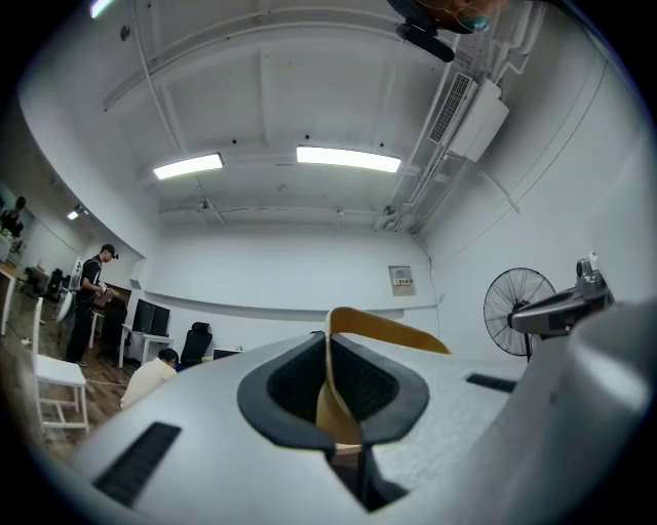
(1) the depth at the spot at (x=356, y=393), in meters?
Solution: Approx. 0.070 meters
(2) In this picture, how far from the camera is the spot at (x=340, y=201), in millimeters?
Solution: Approx. 2737 millimeters
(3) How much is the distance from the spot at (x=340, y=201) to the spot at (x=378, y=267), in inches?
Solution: Approx. 54.3 inches
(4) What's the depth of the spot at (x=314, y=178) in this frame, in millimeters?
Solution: Approx. 2390 millimeters
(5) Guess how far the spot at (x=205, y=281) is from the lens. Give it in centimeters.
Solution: Approx. 228.2 centimeters
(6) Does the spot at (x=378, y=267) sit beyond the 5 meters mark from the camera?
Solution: No
